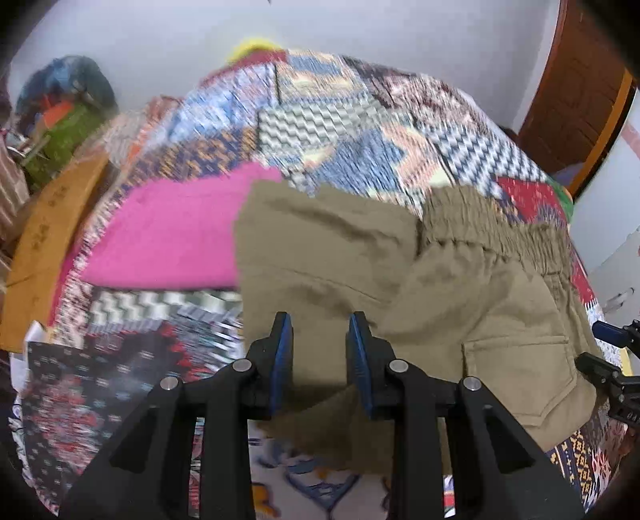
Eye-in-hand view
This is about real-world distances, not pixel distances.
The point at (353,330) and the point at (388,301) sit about 4.9 centimetres from each other.
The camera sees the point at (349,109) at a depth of 36.7 centimetres.
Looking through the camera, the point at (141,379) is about 11.9 centimetres away.
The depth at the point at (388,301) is 14.7 centimetres.
